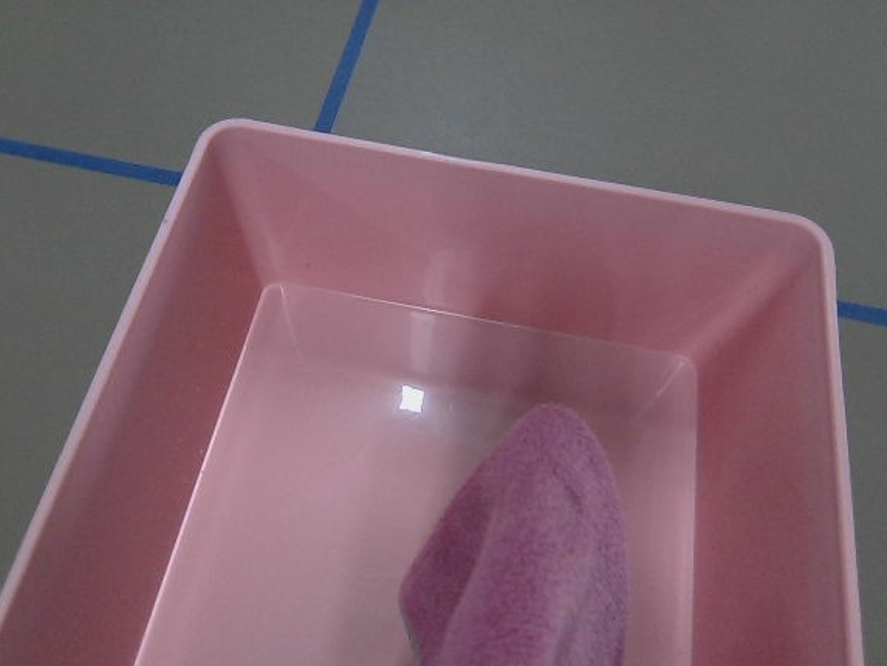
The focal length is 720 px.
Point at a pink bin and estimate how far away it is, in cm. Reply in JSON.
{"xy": [308, 200], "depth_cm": 30.9}
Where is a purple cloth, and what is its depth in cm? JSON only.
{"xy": [530, 572], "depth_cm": 16.6}
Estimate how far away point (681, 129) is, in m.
0.420
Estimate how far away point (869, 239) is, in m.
0.390
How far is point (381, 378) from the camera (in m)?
0.341
